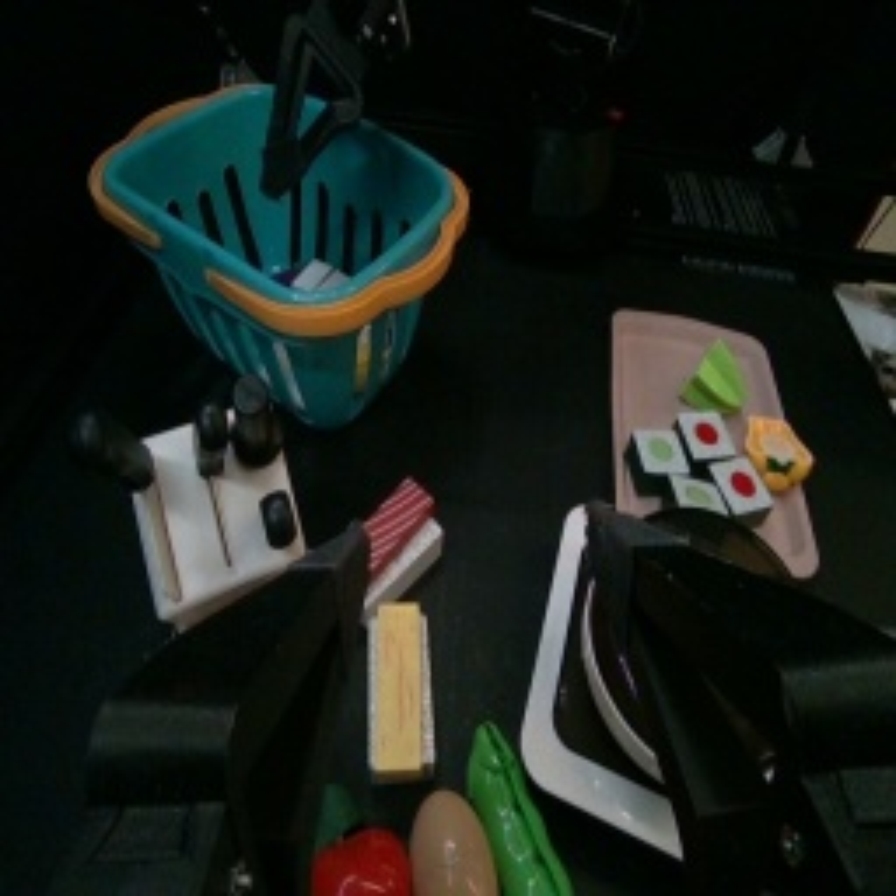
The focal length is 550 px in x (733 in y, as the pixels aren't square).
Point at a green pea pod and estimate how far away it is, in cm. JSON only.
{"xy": [526, 862], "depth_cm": 24.9}
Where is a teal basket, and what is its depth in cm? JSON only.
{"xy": [372, 211], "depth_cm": 47.0}
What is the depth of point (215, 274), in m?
0.338
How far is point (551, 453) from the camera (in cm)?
41.1
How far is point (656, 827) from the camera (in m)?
0.262
